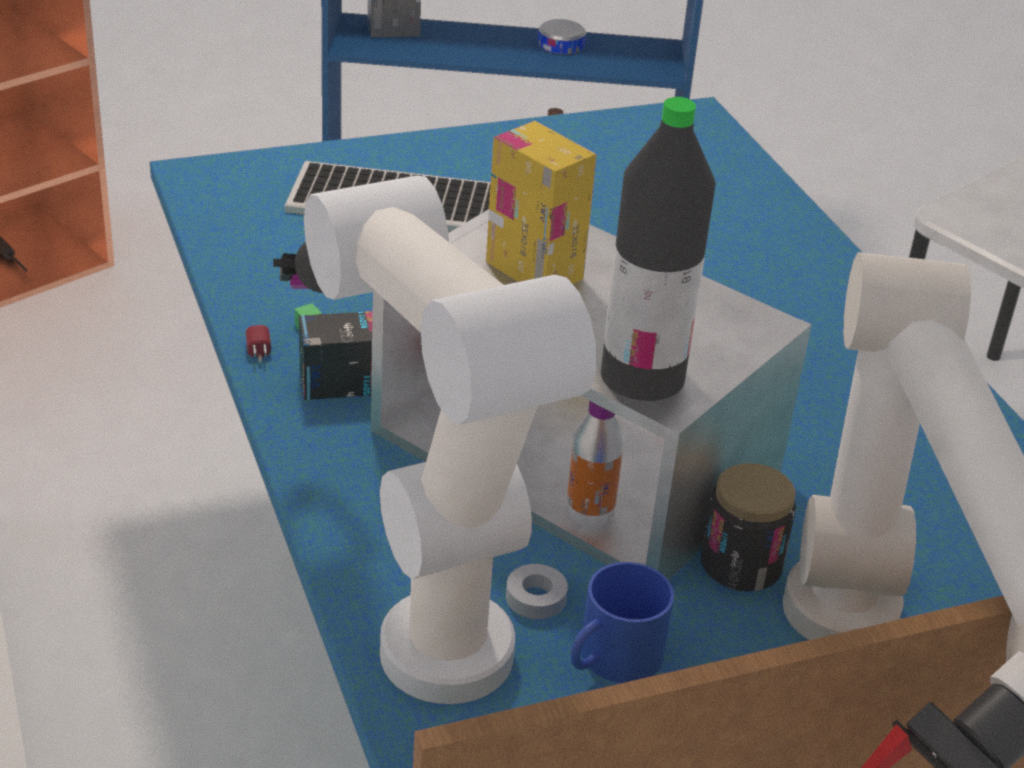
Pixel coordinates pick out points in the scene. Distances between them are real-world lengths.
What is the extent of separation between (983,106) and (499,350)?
10.474ft

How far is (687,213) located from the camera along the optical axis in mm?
1560

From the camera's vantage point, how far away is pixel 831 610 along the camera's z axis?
1721mm

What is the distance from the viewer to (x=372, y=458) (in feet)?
6.323

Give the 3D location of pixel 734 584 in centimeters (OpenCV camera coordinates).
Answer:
(23.7, 21.4, 177.6)

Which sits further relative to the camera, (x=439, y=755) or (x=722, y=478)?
(x=722, y=478)

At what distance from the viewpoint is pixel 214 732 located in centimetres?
240.5

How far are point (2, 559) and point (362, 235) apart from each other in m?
1.365

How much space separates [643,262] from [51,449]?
160.8 centimetres

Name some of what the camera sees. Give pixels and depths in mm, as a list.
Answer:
- mug [622, 638]: 1633 mm

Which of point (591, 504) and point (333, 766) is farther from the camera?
point (333, 766)

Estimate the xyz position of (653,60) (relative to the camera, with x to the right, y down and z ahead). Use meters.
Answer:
(0.255, -0.582, 2.998)

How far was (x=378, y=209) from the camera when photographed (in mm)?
1571

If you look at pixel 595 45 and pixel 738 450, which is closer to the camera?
pixel 738 450

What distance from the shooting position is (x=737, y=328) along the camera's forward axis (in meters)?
1.804

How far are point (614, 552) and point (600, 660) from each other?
0.553ft

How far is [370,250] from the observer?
1530mm

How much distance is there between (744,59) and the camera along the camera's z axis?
4.323 meters
